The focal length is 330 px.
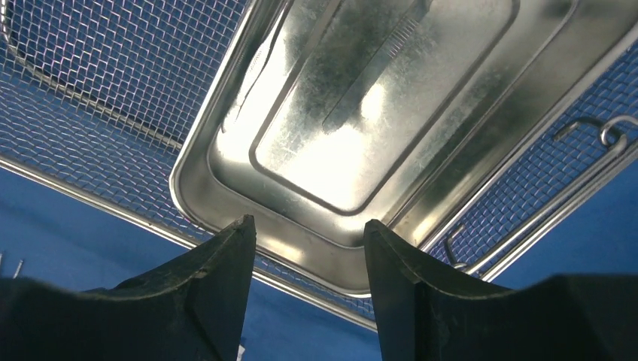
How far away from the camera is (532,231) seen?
0.588ft

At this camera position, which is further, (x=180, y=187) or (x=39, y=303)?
(x=180, y=187)

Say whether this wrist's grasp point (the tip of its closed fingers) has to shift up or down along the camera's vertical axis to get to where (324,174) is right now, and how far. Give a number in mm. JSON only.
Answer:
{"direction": "up", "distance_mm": 26}

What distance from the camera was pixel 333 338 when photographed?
1.051 feet

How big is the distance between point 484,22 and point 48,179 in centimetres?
25.3

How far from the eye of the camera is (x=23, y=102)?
200 mm

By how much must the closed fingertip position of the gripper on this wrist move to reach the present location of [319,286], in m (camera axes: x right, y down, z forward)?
(0.006, 0.051, 0.069)

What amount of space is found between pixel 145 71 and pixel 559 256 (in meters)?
0.34

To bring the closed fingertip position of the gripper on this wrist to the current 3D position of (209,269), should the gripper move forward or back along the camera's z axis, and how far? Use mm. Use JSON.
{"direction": "back", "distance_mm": 64}

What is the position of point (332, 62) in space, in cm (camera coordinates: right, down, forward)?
(1.1, -7.3, 19.6)

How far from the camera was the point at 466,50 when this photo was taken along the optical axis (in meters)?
0.19

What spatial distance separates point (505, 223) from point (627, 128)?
7.3cm

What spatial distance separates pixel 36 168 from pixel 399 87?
0.21 metres

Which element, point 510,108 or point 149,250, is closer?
point 510,108

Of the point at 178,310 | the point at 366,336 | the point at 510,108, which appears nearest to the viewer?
the point at 178,310

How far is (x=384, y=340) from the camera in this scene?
10.8cm

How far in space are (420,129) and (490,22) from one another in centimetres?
7.1

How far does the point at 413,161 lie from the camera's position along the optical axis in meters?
0.23

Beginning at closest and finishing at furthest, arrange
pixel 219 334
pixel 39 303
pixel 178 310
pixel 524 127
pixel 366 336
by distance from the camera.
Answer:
1. pixel 39 303
2. pixel 178 310
3. pixel 219 334
4. pixel 524 127
5. pixel 366 336

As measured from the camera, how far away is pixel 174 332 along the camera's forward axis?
0.06m

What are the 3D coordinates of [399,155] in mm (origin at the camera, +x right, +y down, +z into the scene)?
(58, -20, 224)

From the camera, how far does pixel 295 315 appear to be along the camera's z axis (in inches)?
12.06

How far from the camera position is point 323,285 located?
21.9cm

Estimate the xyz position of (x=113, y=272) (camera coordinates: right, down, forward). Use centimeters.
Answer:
(-17.9, 7.8, 28.7)

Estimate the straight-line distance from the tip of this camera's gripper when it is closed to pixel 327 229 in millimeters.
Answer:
106

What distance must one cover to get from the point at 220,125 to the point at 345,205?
106 millimetres

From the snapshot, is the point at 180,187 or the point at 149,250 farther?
the point at 149,250
